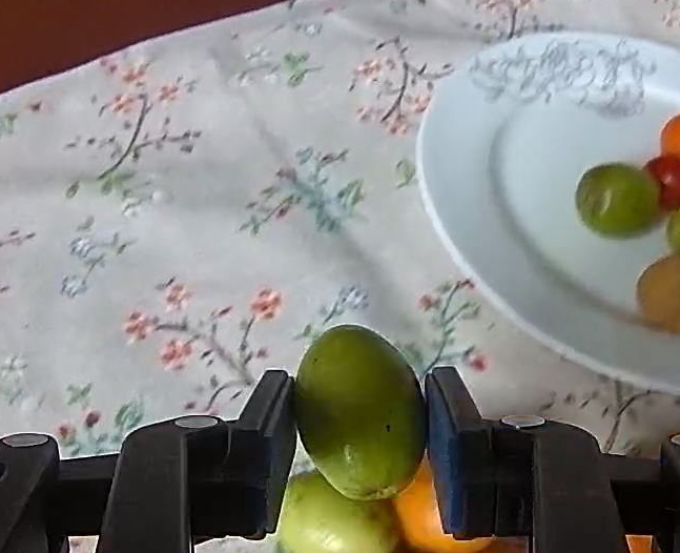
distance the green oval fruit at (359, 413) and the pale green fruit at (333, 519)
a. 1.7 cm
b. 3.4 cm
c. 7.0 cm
c
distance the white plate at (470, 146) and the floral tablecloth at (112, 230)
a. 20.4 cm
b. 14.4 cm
b
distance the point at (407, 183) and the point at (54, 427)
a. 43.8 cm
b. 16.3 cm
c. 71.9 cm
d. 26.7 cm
b
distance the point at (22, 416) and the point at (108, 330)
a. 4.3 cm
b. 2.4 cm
a
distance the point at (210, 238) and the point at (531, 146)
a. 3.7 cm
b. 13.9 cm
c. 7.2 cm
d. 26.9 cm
b
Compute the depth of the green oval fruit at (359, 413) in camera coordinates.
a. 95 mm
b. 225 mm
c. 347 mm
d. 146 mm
d
